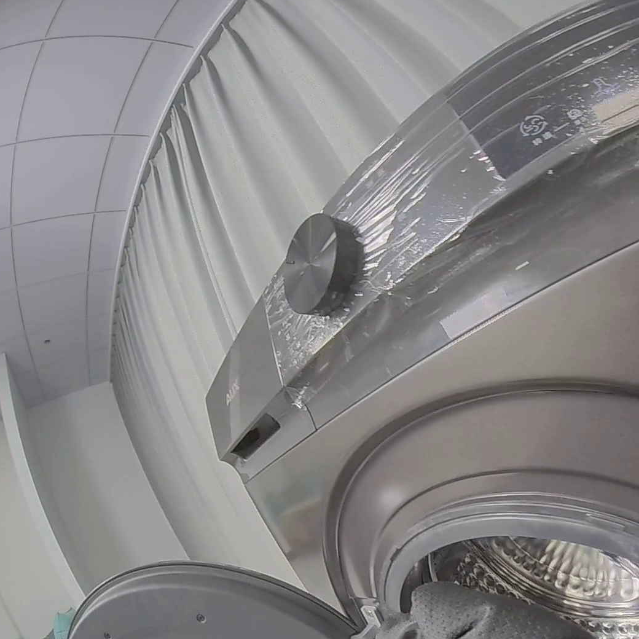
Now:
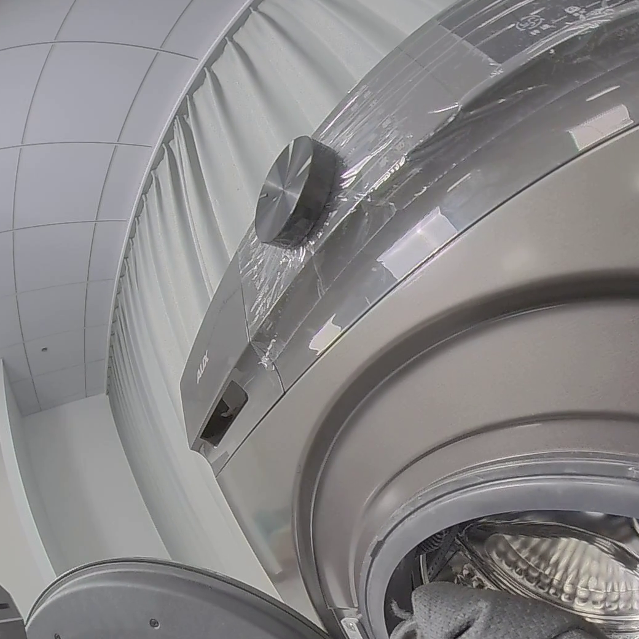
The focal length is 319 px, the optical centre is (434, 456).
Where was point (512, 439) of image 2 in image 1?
[502, 484]
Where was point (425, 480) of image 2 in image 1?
[435, 506]
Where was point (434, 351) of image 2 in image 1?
[443, 415]
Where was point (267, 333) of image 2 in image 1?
[300, 382]
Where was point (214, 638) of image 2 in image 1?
[253, 628]
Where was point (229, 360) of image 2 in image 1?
[262, 396]
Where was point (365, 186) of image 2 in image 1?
[385, 279]
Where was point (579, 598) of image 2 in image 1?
[571, 585]
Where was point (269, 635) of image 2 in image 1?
[301, 622]
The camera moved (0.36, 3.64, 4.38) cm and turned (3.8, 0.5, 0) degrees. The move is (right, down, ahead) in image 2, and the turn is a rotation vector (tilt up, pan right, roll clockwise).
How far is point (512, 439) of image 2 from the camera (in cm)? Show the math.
Same point in image 1: (502, 484)
Lens distortion: small
Corrected for the turn = (502, 484) rotated by (-3.8, -0.5, 0) degrees = (500, 505)
Shift in y = 505 - 439 = 66 px
Pixels from centre = 505 - 456 = 49 px
Depth = (focal length · move down - pixels from centre · move ahead) / shift = (319 · 3.64 - 49 · 4.38) / 66 = (1161.16 - 214.62) / 66 = 946.54 / 66 = 14.3 cm
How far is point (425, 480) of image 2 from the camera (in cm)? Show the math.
Same point in image 1: (435, 506)
Lens distortion: small
Corrected for the turn = (435, 506) rotated by (-3.8, -0.5, 0) degrees = (432, 528)
Shift in y = 528 - 480 = 48 px
Pixels from centre = 528 - 456 = 72 px
Depth = (focal length · move down - pixels from centre · move ahead) / shift = (319 · 3.64 - 72 · 4.38) / 48 = (1161.16 - 315.36) / 48 = 845.8 / 48 = 17.6 cm
